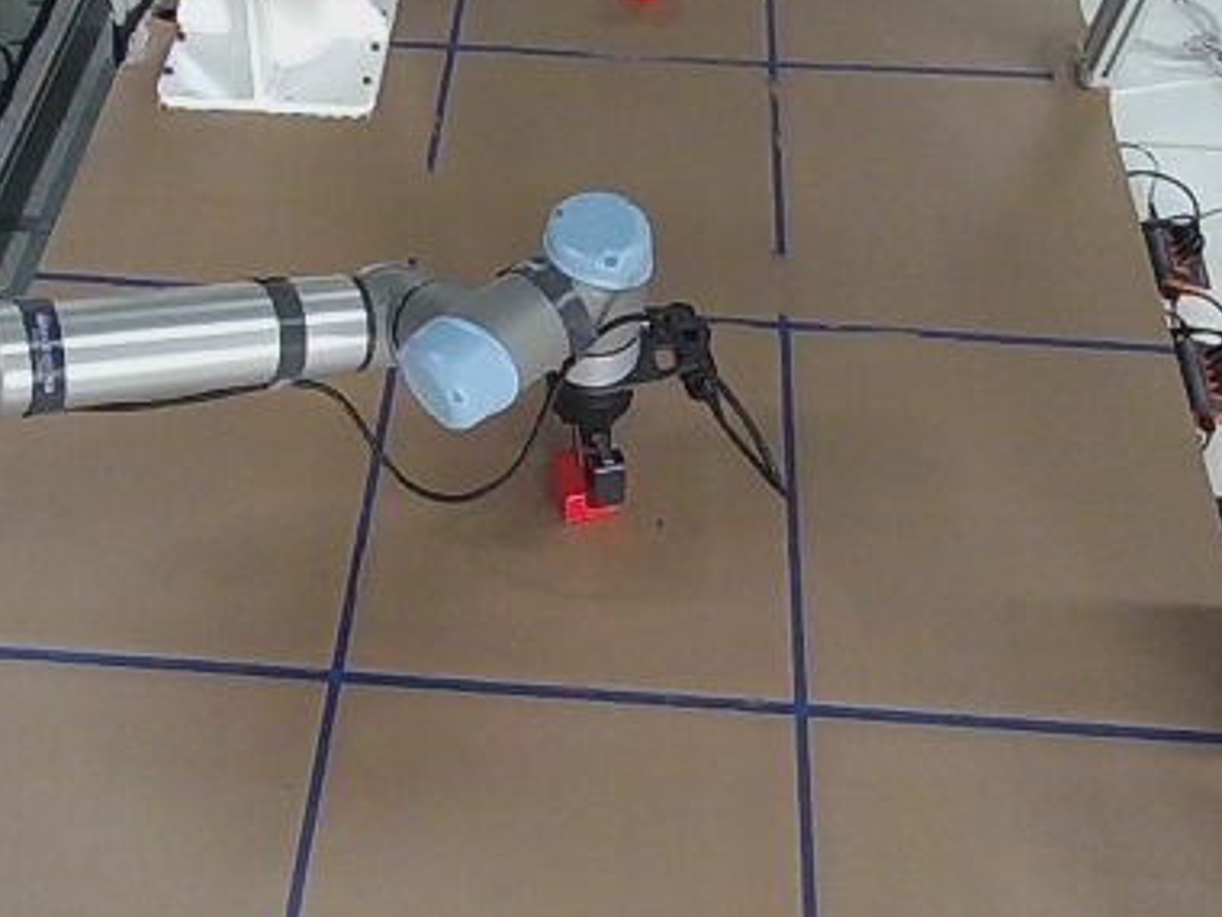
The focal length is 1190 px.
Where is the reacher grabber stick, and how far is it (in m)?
(1213, 43), 1.648 m
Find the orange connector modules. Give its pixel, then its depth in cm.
(1207, 358), 129.3 cm
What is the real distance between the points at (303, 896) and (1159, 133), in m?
1.360
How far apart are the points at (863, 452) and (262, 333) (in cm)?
60.7
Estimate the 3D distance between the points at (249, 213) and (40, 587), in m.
0.459
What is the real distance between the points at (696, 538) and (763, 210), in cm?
41.7
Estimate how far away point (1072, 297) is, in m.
1.261
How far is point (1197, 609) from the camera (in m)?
1.058
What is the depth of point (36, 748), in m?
0.988
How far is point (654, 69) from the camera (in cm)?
146.1
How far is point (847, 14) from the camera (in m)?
1.521
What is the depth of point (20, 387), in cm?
74.3
